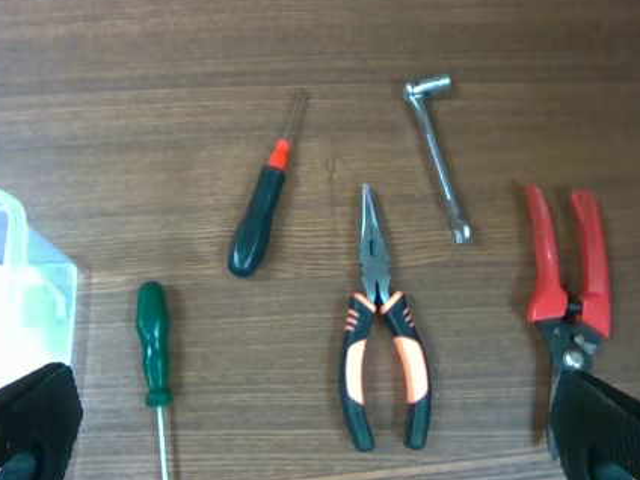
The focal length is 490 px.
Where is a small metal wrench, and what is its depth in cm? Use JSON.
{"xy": [420, 89], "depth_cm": 36.2}
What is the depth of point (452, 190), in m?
0.342
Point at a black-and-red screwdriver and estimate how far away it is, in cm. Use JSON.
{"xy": [252, 234], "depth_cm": 31.1}
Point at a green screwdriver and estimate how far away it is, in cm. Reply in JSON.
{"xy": [153, 302], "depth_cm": 29.5}
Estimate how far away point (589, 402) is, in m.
0.082
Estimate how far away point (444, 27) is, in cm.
39.6
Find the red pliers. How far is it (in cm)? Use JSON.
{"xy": [571, 319], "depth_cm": 31.0}
